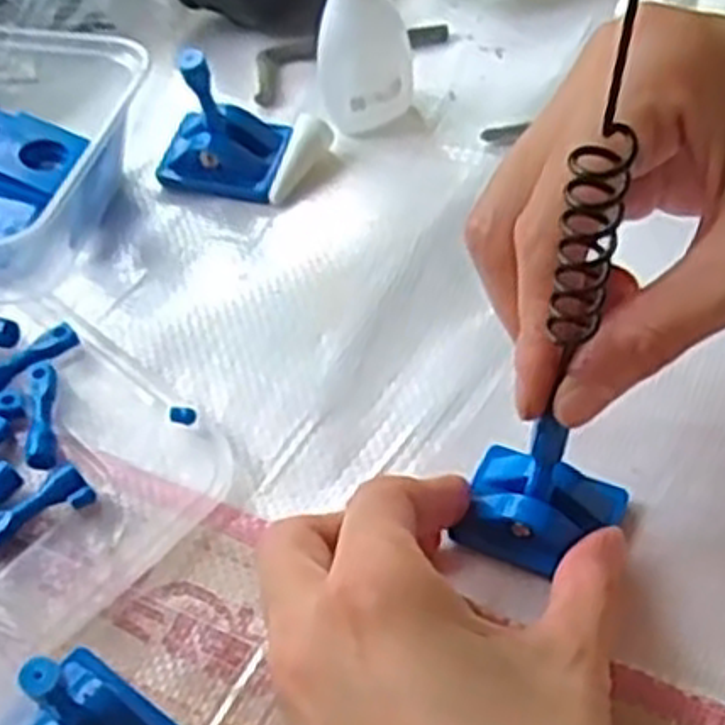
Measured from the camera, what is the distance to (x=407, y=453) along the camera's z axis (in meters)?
0.34

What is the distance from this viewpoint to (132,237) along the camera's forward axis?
41.4 centimetres

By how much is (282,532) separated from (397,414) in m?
0.07

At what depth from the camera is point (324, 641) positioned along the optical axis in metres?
0.24

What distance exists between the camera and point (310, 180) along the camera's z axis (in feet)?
1.40

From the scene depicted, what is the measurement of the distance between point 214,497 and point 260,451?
21mm

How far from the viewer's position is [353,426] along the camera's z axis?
0.34 metres

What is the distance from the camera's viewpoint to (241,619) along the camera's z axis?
12.10 inches

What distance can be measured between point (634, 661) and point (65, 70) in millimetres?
321

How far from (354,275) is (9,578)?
0.15 meters

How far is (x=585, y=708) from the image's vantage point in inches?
9.07

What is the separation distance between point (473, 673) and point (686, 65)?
13.6cm

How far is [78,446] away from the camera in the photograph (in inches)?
13.82

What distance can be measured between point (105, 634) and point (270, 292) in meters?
0.13

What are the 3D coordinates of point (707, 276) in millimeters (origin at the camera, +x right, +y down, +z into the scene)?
(78, -18, 255)

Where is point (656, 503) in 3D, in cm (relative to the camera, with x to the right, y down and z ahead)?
(8.6, 4.2, 31.6)

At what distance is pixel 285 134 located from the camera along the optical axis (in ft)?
1.40

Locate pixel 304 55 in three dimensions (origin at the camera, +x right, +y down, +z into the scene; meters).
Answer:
(-0.022, -0.116, 0.460)
